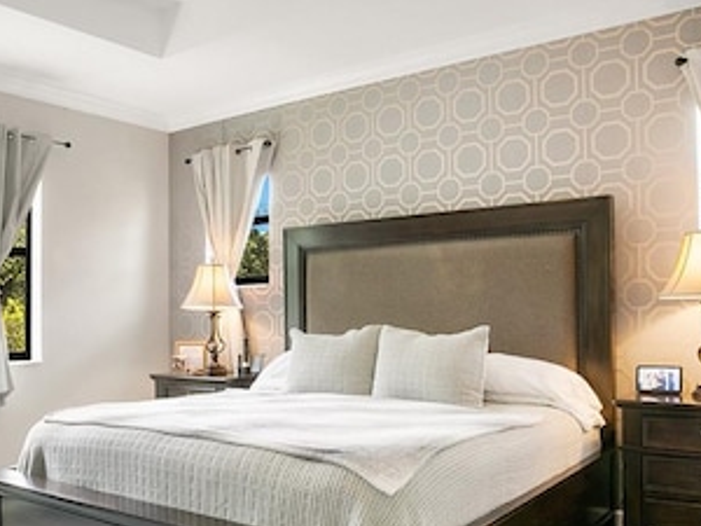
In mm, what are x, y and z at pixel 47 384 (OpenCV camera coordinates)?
(-2014, 807, 4864)

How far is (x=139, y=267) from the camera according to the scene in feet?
18.4

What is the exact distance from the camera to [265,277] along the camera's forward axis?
5367mm

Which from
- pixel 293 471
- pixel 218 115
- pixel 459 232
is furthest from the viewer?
pixel 218 115

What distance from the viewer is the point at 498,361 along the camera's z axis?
392 cm

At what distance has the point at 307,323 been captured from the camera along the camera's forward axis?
4950 mm

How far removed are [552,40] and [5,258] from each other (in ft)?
11.3

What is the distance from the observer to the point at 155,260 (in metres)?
5.74

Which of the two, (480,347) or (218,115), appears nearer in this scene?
(480,347)

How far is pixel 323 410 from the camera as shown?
326cm

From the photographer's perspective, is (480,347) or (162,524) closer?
(162,524)

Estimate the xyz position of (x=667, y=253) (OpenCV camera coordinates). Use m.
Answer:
(1.53, -0.03, 3.96)

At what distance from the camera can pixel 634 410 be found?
352cm

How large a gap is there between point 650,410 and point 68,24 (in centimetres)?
340

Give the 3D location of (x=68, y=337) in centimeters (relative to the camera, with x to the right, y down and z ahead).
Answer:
(-192, 51, 503)

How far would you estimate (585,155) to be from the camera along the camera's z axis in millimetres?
4223

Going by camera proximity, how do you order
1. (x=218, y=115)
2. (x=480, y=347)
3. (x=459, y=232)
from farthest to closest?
(x=218, y=115) > (x=459, y=232) > (x=480, y=347)

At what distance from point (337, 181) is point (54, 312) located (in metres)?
2.07

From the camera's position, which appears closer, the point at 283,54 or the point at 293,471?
the point at 293,471

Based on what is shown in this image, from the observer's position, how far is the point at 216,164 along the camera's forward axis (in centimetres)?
547

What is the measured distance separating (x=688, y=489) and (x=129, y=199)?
401 centimetres

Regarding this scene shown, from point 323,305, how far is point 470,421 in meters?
2.06

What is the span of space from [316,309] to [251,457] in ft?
8.26
